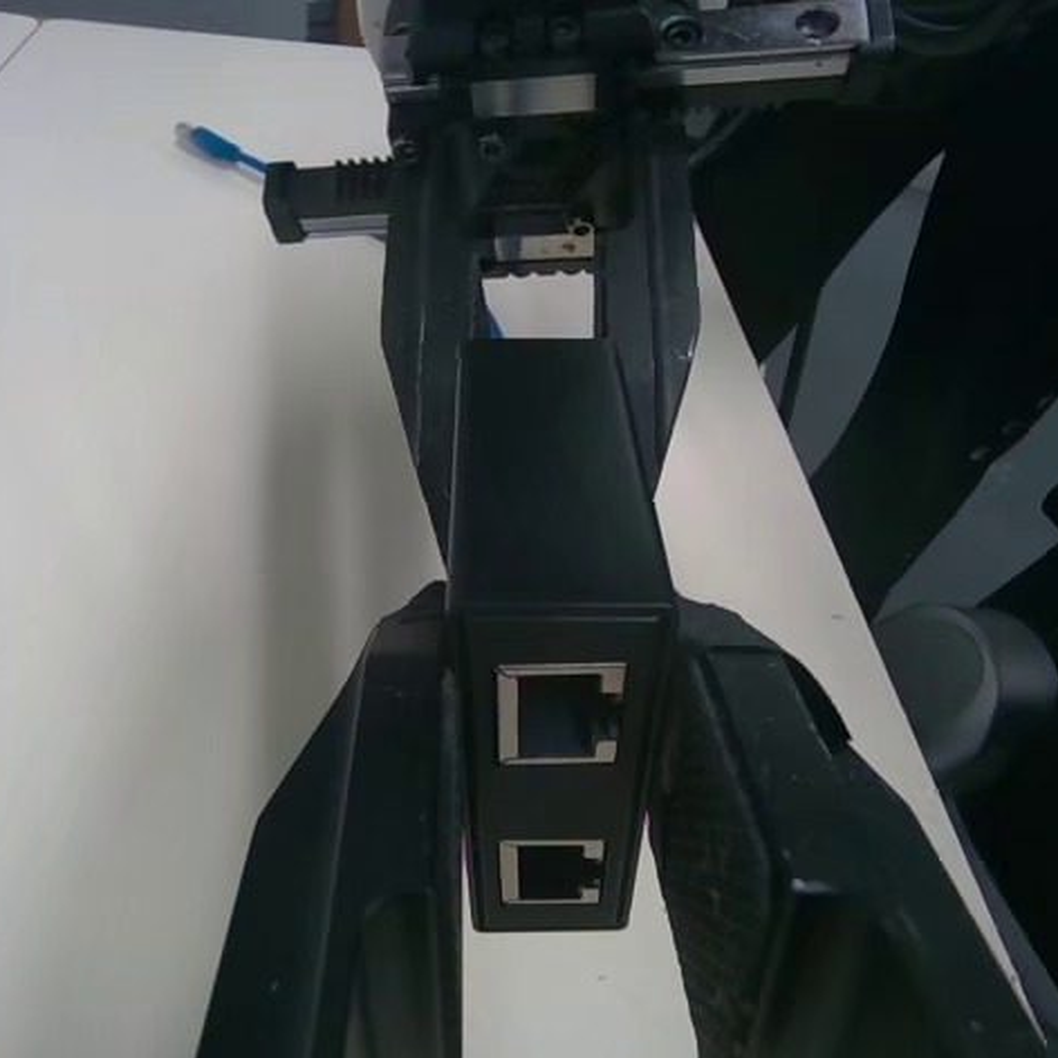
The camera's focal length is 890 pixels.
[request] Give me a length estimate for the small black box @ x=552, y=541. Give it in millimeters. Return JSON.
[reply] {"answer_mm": 69}
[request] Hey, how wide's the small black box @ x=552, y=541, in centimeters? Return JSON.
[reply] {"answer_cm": 1.9}
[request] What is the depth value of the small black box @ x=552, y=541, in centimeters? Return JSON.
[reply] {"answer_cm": 8.5}
